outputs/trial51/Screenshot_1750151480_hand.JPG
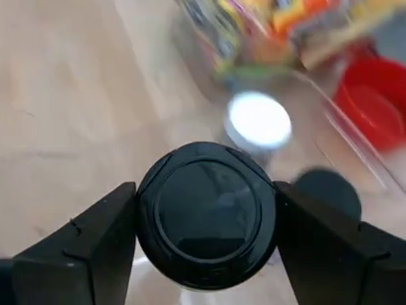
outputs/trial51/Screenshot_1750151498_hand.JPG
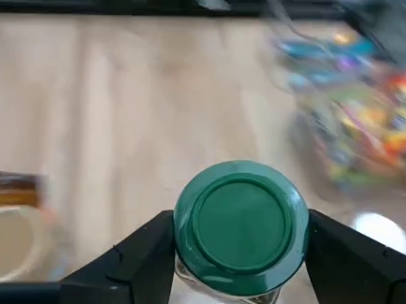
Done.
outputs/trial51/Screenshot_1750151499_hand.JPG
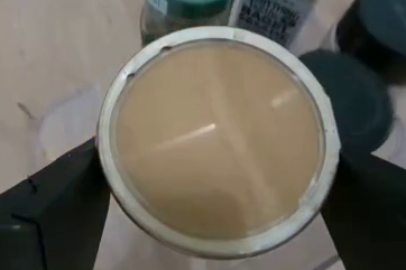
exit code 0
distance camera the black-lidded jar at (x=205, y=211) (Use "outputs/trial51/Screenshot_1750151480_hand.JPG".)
89 mm
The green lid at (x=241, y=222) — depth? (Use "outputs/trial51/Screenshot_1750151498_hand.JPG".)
94 mm
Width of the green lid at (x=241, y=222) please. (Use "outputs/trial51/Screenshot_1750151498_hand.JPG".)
43 mm
